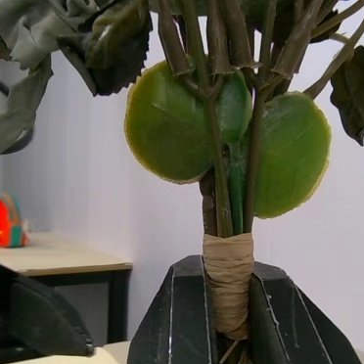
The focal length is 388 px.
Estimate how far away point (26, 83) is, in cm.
9.2
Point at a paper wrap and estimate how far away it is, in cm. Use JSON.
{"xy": [228, 283], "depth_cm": 8.2}
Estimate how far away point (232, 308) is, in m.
0.082
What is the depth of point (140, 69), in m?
0.087
